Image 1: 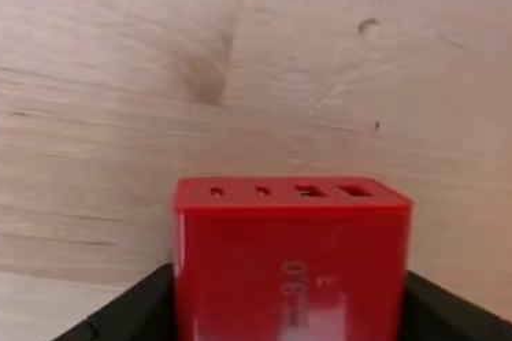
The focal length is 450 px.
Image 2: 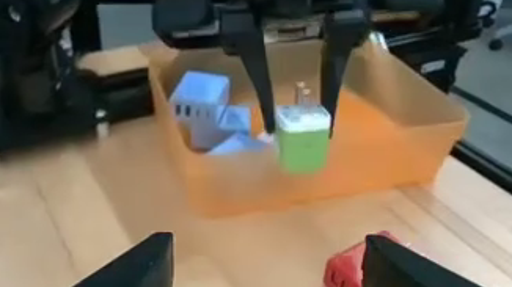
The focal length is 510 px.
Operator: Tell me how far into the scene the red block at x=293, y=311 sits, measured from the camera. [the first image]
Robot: 3.2 inches.
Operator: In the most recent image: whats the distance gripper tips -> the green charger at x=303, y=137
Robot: 9.6 inches.
